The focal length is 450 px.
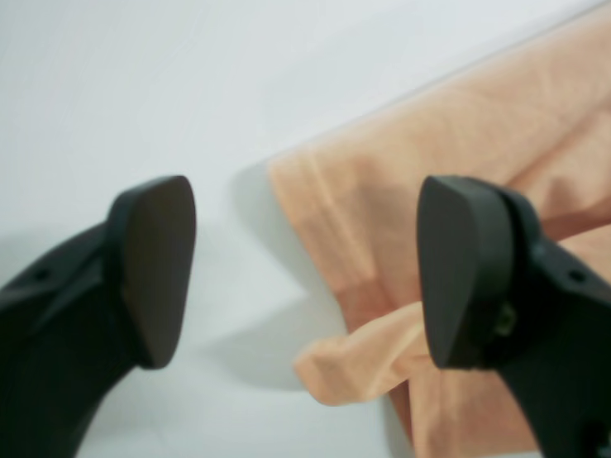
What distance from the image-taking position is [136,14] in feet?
0.649

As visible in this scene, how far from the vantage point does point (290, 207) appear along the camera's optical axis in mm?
179

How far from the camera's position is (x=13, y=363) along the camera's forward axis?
0.211 ft

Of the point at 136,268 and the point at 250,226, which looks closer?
the point at 136,268

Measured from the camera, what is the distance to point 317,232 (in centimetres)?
18.0

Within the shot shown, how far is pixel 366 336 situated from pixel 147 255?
0.102 meters

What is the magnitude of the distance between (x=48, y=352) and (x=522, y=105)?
0.157 metres

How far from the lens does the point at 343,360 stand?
0.166 metres

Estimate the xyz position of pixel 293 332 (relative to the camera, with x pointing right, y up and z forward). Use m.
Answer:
(-0.005, -0.048, 0.205)

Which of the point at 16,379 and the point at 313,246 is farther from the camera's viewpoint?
the point at 313,246

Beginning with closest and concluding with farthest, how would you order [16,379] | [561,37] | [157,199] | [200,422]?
1. [16,379]
2. [157,199]
3. [561,37]
4. [200,422]

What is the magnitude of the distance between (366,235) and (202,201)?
0.078 metres

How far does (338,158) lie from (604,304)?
11.9 cm

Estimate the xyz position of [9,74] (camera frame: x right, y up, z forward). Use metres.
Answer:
(-0.142, 0.074, 0.219)

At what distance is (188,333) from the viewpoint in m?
0.220

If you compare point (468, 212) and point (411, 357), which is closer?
point (468, 212)

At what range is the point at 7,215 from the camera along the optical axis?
23.4cm

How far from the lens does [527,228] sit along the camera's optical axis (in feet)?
0.255

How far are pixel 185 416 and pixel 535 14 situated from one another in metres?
0.235

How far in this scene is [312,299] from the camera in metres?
0.200

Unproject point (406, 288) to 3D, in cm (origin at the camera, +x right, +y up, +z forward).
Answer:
(4.1, -2.4, 18.0)

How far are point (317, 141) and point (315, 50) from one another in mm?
36

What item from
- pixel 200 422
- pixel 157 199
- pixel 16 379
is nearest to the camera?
pixel 16 379
